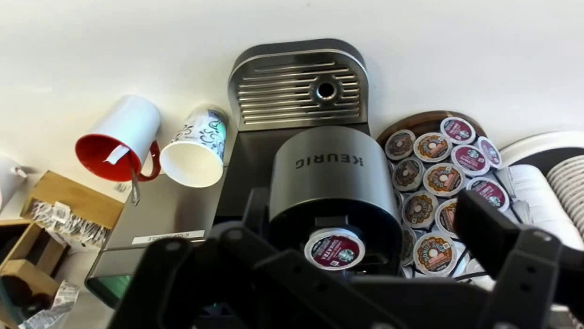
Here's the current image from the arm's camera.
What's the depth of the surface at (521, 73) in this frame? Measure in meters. 0.48 m
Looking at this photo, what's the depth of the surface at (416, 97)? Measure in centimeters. 52 cm
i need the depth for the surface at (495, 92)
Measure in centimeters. 51 cm
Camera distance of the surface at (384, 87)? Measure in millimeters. 511 mm
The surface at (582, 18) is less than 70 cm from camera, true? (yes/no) yes
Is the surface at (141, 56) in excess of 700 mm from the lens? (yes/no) no
